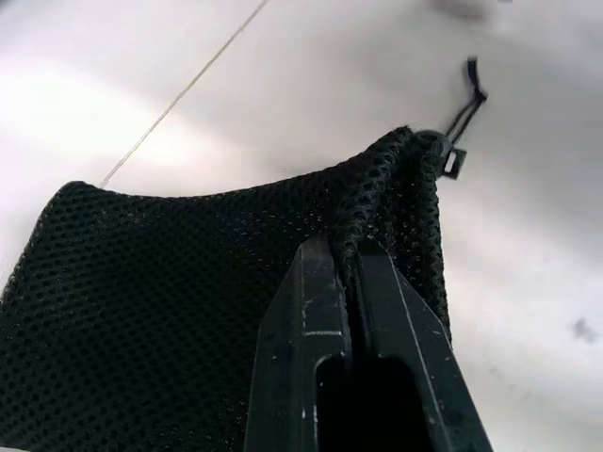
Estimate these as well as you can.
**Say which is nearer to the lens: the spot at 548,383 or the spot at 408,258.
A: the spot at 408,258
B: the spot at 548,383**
A

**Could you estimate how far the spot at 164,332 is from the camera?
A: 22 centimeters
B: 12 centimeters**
B

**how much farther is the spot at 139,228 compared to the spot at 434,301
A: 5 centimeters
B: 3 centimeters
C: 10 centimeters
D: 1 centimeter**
A

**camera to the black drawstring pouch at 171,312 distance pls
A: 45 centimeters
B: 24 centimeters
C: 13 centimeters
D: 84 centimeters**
C

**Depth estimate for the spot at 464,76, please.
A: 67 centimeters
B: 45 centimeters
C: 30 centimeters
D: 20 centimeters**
D

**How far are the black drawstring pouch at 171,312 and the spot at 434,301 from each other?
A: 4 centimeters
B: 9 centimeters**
B

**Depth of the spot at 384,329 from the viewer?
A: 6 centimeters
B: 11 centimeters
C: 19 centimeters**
A

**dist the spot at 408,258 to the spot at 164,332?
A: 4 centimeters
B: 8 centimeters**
B

